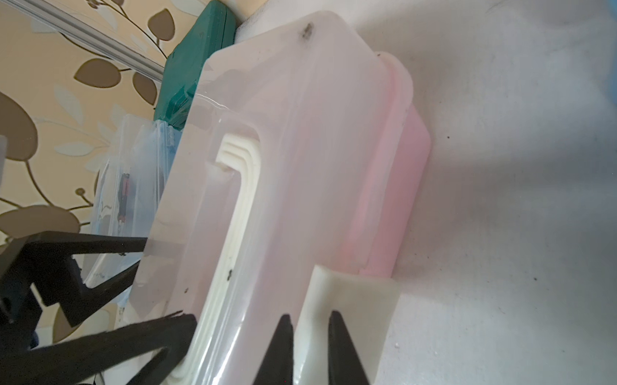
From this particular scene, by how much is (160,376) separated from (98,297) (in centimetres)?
12.6

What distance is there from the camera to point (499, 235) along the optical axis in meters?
0.15

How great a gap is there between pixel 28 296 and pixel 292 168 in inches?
8.95

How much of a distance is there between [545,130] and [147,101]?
0.83 m

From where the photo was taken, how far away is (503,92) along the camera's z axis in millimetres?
164

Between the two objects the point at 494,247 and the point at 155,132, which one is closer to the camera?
the point at 494,247

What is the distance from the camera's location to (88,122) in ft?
1.91

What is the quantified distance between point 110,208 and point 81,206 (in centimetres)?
30.8

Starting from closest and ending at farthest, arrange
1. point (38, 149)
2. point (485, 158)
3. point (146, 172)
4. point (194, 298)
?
point (194, 298) < point (485, 158) < point (146, 172) < point (38, 149)

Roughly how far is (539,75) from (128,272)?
0.33m

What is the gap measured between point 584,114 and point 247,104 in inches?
7.11

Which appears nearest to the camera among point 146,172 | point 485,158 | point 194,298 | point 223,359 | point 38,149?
point 223,359

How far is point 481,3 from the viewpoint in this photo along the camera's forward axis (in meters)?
0.18

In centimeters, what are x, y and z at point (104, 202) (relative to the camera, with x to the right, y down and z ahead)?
(-33.2, 1.6, 38.5)

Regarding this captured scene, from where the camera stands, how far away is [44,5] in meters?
0.51

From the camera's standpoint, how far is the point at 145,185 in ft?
1.25

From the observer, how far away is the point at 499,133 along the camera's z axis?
6.30 inches

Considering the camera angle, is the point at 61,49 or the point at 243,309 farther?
the point at 61,49

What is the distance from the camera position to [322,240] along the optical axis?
0.374 feet

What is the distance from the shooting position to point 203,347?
106 mm

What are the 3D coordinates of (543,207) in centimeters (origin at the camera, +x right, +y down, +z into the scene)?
(12.9, 0.8, 14.0)

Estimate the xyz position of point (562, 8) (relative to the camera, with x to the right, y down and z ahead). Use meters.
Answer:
(0.154, -0.104, 0.153)

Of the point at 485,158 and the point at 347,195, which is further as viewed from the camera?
the point at 485,158
